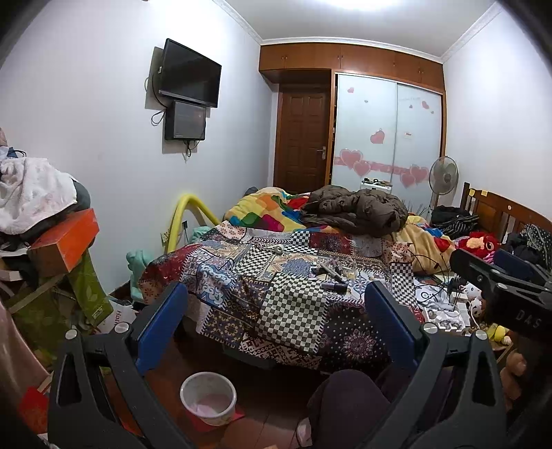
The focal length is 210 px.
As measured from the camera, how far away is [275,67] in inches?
87.69

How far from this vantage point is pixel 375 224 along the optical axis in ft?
2.829

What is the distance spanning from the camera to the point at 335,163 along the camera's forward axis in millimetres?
2513

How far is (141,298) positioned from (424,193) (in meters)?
3.107

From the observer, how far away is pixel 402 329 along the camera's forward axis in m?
0.079

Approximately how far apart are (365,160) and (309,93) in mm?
1395

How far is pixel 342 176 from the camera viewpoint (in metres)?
2.537

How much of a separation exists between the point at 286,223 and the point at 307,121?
7.965 feet

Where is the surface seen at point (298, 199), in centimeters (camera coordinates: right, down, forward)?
(15.5, -16.3, 143.7)

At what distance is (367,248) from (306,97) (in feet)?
9.178

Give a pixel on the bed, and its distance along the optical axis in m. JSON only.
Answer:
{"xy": [297, 311], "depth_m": 0.601}

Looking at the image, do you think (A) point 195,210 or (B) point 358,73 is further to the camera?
(B) point 358,73

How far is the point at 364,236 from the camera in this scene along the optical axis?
3.111 feet

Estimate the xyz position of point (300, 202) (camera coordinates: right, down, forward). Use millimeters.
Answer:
(162, -138, 1402)

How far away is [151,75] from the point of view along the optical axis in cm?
93.5

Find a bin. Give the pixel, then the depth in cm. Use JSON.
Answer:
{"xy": [209, 397], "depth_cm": 57.2}

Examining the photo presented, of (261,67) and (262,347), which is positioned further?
(261,67)

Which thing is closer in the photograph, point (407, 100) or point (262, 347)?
point (262, 347)

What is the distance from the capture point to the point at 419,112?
1961 millimetres
